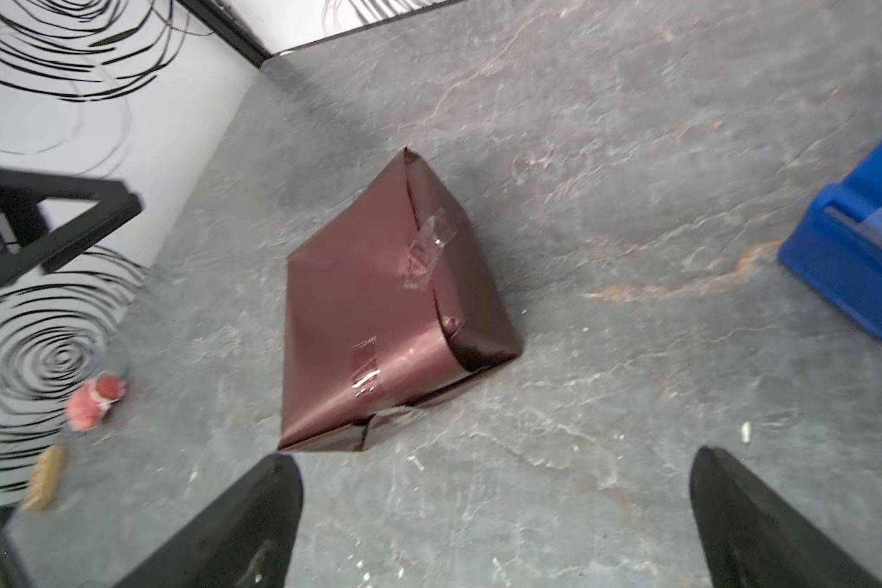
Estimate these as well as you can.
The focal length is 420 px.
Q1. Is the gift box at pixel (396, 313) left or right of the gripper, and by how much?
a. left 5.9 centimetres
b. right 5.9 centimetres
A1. a.

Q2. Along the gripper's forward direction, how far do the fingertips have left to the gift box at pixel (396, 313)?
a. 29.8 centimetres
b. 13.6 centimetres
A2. b.

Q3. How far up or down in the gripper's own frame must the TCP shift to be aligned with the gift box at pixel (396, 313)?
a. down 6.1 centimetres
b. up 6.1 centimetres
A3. a.

